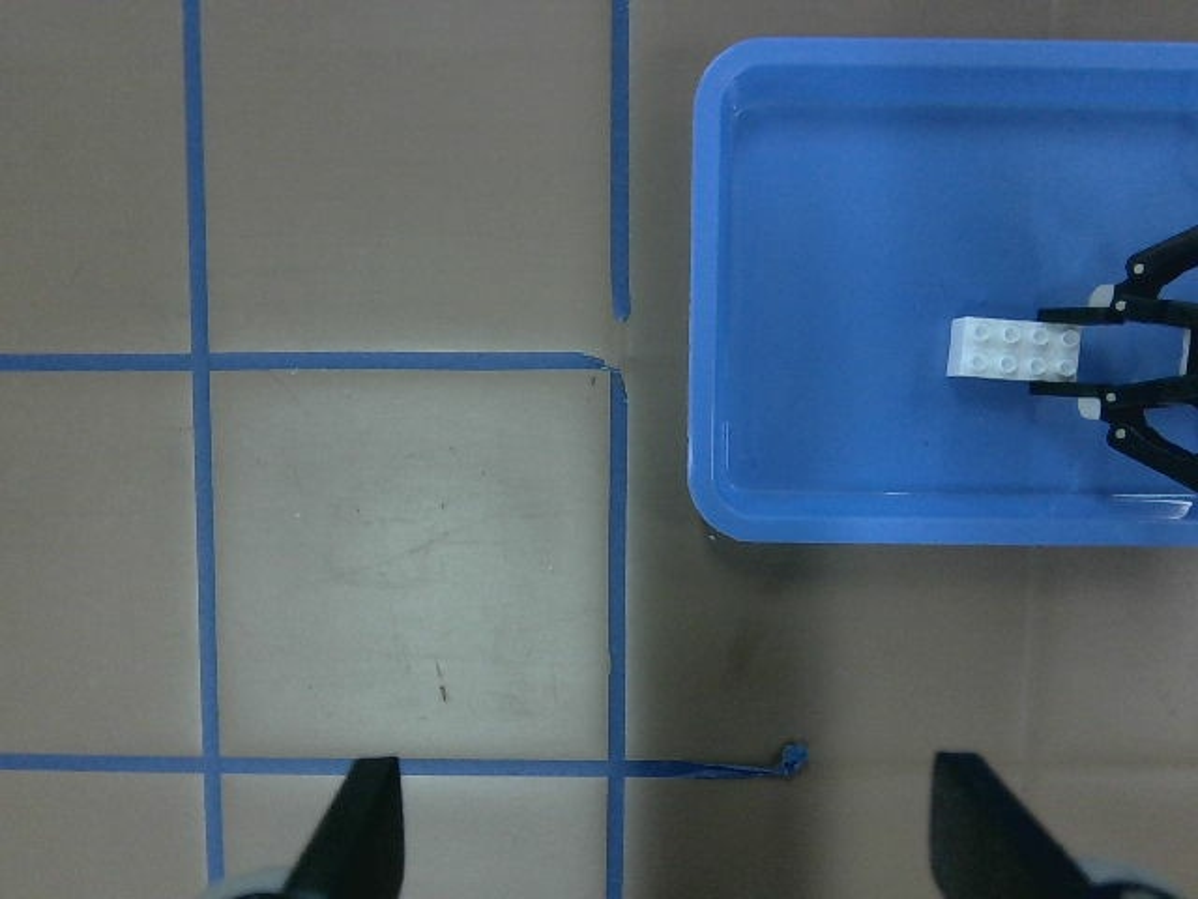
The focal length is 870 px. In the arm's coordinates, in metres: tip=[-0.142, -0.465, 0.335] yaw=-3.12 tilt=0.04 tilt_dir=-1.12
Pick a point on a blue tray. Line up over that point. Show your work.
Blue tray: at (891, 188)
Spot straight below the gripper: (635, 509)
Error right in the image ≈ 0.145 m
Error up in the image ≈ 0.181 m
Image right, in the arm's axes = (cos(yaw), sin(yaw)) = (cos(-3.12), sin(-3.12)) = (-1.000, -0.022)
Image up, in the arm's axes = (-sin(yaw), cos(yaw)) = (0.022, -1.000)
Move = error right × image right + error up × image up = 0.145 × (-1.000, -0.022) + 0.181 × (0.022, -1.000) = (-0.141, -0.184) m
Goal = tip + move = (-0.142, -0.465) + (-0.141, -0.184) = (-0.283, -0.649) m
Length of the move = √((-0.141)² + (-0.184)²) = 0.232 m
Lined up before moving (within 0.02 m)? 0.232 ≥ 0.02, so no
